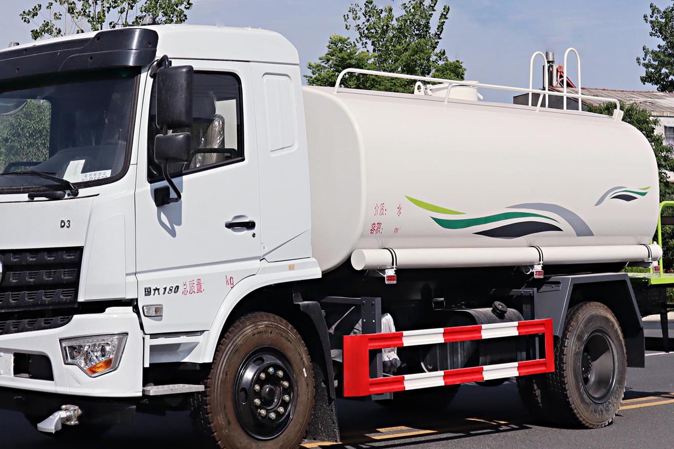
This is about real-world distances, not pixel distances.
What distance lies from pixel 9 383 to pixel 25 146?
5.49 ft

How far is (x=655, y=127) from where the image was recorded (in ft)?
169

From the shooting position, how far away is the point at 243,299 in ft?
25.2

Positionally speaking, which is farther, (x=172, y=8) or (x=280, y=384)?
(x=172, y=8)

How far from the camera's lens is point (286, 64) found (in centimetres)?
807

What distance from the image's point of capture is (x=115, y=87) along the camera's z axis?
7181 mm

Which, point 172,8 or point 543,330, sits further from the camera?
point 172,8

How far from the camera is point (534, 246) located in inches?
395

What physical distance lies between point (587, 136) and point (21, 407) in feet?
20.7

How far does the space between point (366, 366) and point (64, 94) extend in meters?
3.06

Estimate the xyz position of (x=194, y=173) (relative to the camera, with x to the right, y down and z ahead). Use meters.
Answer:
(-0.99, -0.36, 7.29)

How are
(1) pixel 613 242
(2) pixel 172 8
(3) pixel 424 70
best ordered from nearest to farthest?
(1) pixel 613 242
(2) pixel 172 8
(3) pixel 424 70

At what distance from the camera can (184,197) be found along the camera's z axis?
7.19 meters

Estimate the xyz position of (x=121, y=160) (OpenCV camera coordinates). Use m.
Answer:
(-1.44, -0.42, 6.96)

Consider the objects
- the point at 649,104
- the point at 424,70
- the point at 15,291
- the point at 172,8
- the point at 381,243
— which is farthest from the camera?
the point at 649,104

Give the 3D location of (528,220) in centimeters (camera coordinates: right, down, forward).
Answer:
(179, -4, 989)

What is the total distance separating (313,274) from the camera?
8.03m

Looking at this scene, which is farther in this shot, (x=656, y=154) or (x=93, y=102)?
(x=656, y=154)

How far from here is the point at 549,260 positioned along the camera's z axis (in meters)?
10.1

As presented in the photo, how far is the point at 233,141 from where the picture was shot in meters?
7.60

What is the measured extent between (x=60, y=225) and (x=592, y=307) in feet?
18.7

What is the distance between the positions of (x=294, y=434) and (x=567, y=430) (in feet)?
11.0

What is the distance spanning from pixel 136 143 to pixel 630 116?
36.1 metres
